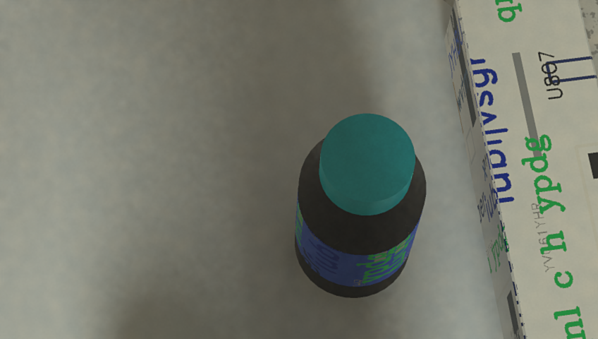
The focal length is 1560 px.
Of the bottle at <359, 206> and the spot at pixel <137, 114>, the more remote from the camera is the spot at pixel <137, 114>.
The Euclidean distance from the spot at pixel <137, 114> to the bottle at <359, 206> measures 13.1 cm.
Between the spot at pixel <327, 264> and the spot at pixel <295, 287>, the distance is 3.4 cm.
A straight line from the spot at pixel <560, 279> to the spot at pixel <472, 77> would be 8.0 cm long.
